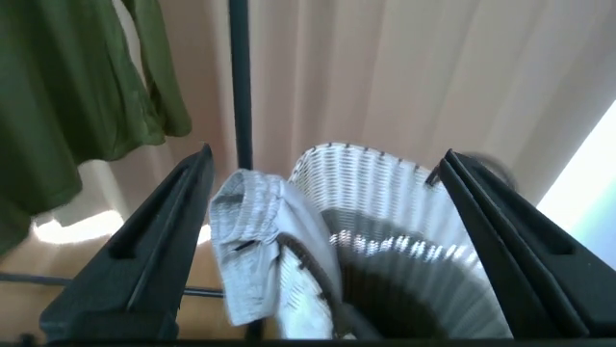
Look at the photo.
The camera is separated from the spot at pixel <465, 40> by 24 in.
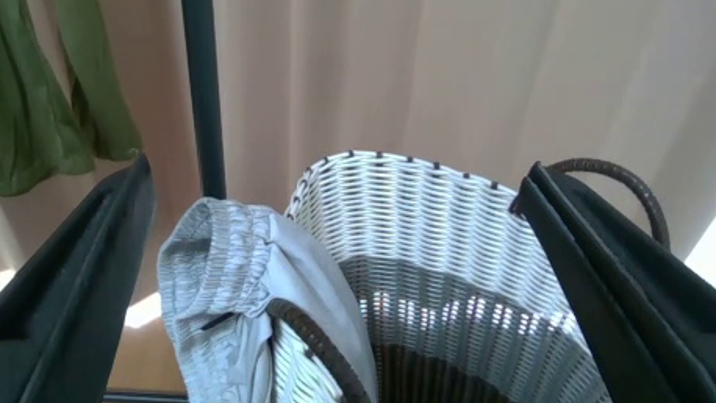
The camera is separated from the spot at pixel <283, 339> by 14 in.
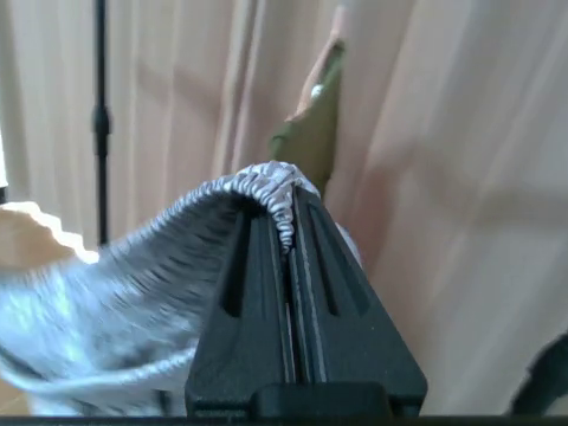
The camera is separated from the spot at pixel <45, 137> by 47 in.
